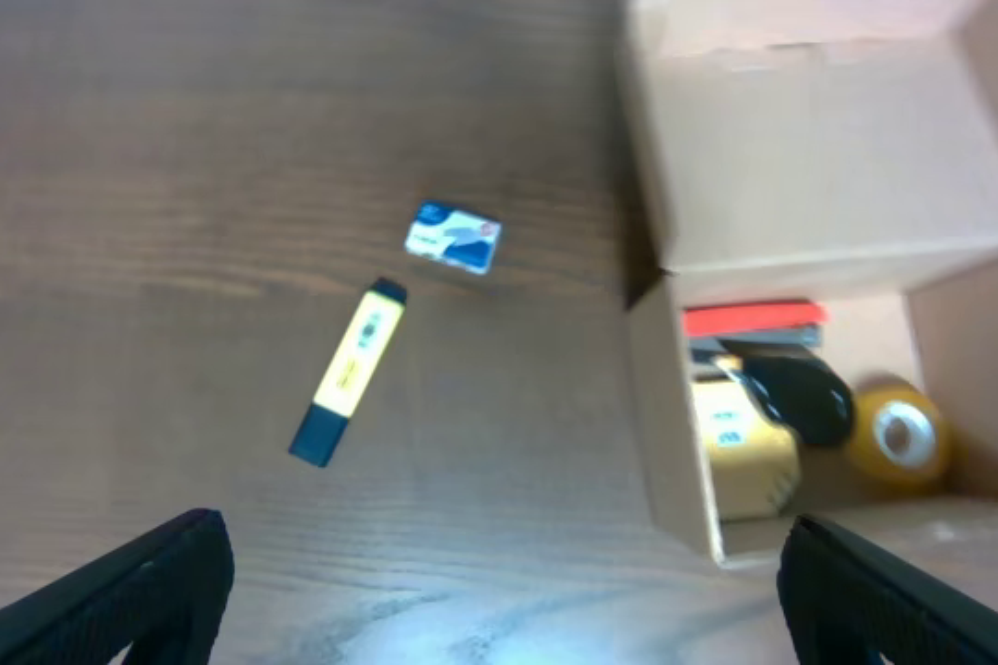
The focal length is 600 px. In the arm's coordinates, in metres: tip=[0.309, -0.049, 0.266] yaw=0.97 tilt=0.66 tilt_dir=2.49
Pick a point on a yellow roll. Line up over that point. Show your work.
Yellow roll: at (899, 444)
Where the gripper would land: (479, 480)
Error right in the picture: about 0.253 m
Error up in the picture: about 0.023 m
Picture right, in the arm's axes = (cos(yaw), sin(yaw)) = (cos(0.97), sin(0.97)) = (0.565, 0.825)
Picture up, in the arm's axes = (-sin(yaw), cos(yaw)) = (-0.825, 0.565)
Move = error right * picture right + error up * picture up = 0.253 * (0.565, 0.825) + 0.023 * (-0.825, 0.565) = (0.124, 0.222) m
Goal = tip + move = (0.309, -0.049) + (0.124, 0.222) = (0.433, 0.173) m
Length of the move = sqrt(0.124^2 + 0.222^2) = 0.254 m
Lined up to begin with (within 0.02 m)? 0.254 >= 0.02, so no
